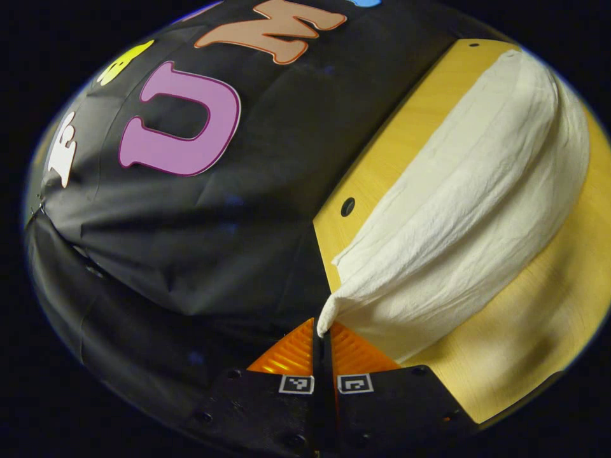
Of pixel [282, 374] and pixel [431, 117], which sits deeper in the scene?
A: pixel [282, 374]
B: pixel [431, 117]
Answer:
B: pixel [431, 117]
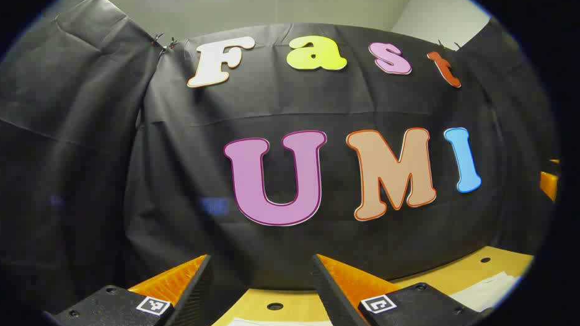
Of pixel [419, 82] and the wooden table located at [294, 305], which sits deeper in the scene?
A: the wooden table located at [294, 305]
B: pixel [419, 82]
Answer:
B: pixel [419, 82]
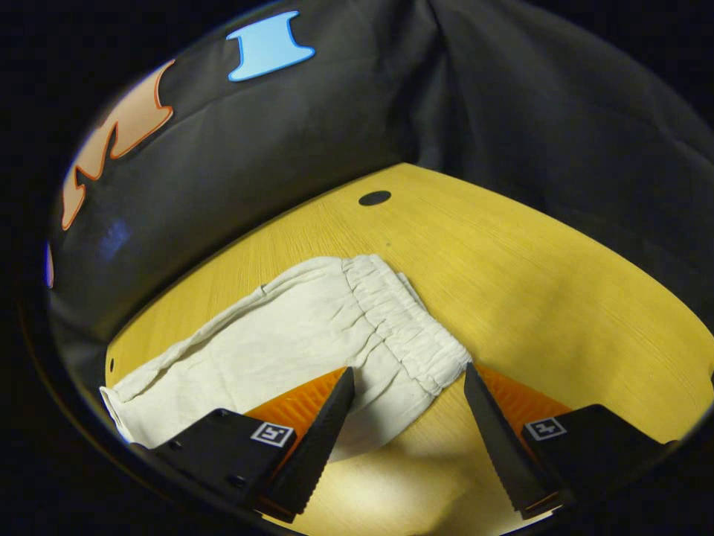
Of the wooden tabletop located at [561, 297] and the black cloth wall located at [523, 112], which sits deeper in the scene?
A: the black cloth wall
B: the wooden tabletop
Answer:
A: the black cloth wall
